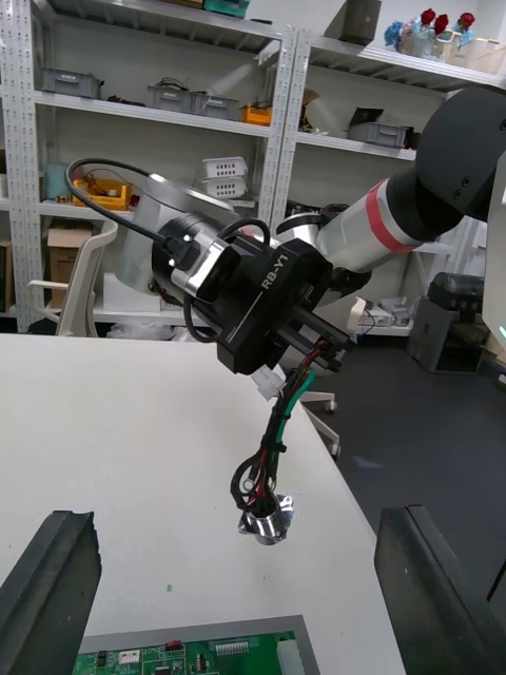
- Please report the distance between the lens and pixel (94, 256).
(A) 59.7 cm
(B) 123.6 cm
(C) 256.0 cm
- (B) 123.6 cm
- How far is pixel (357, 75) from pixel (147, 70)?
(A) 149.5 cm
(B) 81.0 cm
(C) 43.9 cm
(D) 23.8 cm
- (A) 149.5 cm
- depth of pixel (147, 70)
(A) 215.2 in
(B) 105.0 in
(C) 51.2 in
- (B) 105.0 in
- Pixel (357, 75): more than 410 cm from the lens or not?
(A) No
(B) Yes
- (A) No
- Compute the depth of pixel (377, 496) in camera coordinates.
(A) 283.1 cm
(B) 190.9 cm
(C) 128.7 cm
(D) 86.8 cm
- (B) 190.9 cm
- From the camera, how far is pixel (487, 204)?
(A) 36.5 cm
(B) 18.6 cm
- (A) 36.5 cm
